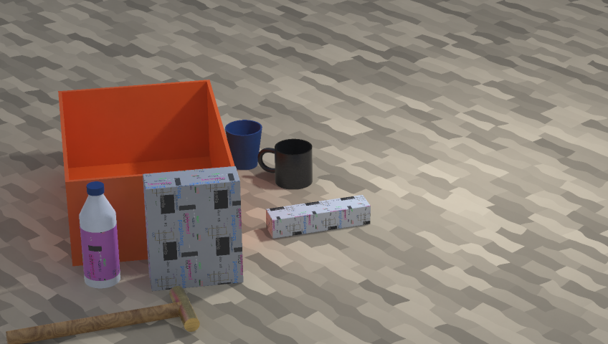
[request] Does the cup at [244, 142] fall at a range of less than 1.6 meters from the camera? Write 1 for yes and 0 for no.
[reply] 0
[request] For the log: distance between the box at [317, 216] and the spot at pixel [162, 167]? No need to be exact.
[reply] Approximately 0.4 meters
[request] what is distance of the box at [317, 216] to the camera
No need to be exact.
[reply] Approximately 3.0 meters
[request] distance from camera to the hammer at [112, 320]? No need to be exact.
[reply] Approximately 2.7 meters
